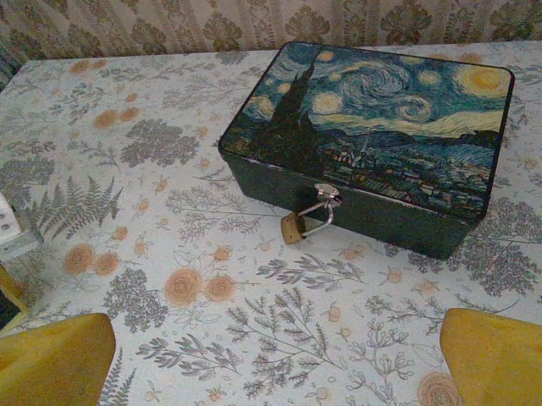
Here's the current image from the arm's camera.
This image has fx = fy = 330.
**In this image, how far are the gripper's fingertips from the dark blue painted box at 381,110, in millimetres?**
about 273mm

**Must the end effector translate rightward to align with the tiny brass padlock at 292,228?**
yes

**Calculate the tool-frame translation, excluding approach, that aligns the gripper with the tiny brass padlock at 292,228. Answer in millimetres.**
right 20mm, then down 96mm

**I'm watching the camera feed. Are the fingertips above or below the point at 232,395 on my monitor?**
above

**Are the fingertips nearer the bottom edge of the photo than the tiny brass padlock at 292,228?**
yes

